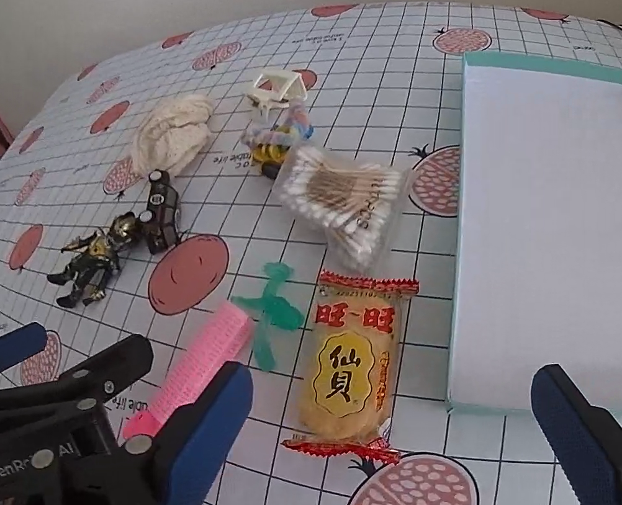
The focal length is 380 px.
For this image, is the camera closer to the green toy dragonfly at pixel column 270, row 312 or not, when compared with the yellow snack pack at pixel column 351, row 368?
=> No.
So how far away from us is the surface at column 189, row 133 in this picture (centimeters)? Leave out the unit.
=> 30.7
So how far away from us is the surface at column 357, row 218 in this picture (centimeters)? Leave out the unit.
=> 20.5
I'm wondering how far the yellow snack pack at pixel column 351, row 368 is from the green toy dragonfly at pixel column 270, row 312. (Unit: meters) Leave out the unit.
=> 0.060
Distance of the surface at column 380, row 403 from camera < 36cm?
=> Yes.
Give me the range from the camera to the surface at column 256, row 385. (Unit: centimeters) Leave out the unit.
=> 19.8
